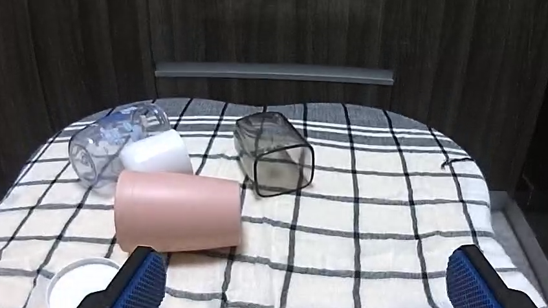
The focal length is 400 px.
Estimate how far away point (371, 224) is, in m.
0.383
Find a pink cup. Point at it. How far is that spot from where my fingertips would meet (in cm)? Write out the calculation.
Where the fingertips would meet: at (309, 252), depth ~ 12.9 cm
Pink cup: at (178, 213), depth ~ 31.0 cm
Ahead = object depth - fingertip depth = 31.0 - 12.9 = 18.1 cm
Right of the fingertips ~ -10.4 cm
Down from the fingertips ~ 2.1 cm
Straight-line distance = sqrt(ahead**2 + right**2 + down**2) = sqrt(18.1**2 + (-10.4)**2 + 2.1**2) = 21.0 cm
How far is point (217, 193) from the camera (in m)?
0.326
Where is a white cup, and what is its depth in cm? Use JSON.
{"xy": [157, 154], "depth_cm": 37.5}
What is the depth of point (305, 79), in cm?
93.7
